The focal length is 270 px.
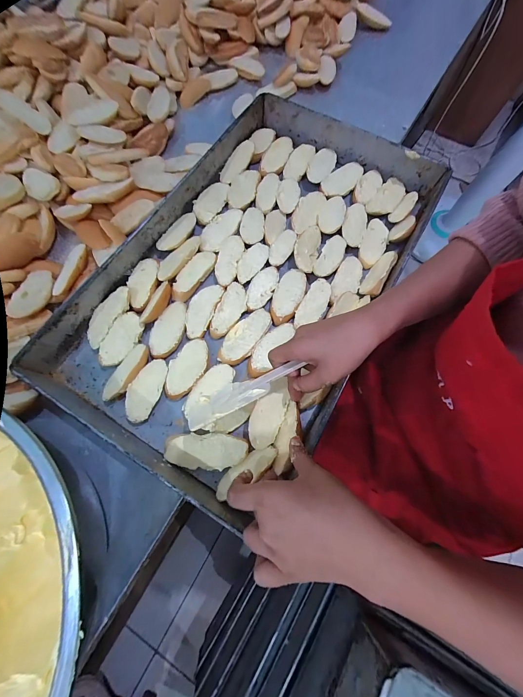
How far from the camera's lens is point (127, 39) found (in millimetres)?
617

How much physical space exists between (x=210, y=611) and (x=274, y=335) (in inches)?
35.66

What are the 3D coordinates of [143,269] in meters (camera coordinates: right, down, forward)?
(-0.189, -0.126, 0.426)

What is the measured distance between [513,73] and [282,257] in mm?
1536

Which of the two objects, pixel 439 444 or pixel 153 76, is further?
pixel 153 76

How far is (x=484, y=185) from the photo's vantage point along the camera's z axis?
3.067ft

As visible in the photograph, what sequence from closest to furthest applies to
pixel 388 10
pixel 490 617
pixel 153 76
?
pixel 490 617 → pixel 153 76 → pixel 388 10

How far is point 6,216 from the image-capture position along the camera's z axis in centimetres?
43.4

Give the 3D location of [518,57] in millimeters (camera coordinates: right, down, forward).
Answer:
(1004, -1141, 1058)

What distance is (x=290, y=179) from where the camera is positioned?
49.3 centimetres

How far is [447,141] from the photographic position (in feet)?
4.622

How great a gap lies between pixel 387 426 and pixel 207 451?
0.231m

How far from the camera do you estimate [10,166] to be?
46.4 centimetres

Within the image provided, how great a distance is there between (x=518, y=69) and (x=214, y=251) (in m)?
1.615

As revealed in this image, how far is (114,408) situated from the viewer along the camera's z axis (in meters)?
0.375

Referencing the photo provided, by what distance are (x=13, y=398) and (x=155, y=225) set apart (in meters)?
0.310

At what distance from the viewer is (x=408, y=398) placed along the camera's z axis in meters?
0.354

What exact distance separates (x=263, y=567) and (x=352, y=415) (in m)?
0.223

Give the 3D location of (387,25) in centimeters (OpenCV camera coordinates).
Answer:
(31.9, -82.4, 67.9)

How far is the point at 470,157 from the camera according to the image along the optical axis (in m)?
1.403

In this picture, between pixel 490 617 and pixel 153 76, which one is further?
pixel 153 76

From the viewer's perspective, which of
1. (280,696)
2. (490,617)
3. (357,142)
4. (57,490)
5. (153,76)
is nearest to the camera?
(490,617)

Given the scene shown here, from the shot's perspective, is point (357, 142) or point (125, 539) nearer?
point (125, 539)
